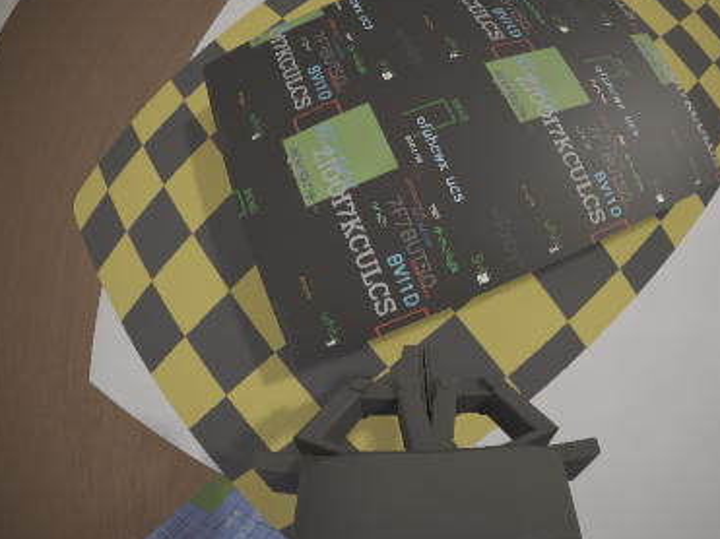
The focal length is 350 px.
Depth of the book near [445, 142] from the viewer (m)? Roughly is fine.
Looks like 0.13 meters.
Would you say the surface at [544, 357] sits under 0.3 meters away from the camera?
Yes
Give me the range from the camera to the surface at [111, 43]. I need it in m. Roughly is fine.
Somewhere near 1.05 meters.
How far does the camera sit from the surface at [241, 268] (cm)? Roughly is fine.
Its depth is about 17 centimeters.
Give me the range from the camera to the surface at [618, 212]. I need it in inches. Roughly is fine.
The surface at [618, 212] sits about 5 inches away.
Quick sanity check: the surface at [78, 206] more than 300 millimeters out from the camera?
No
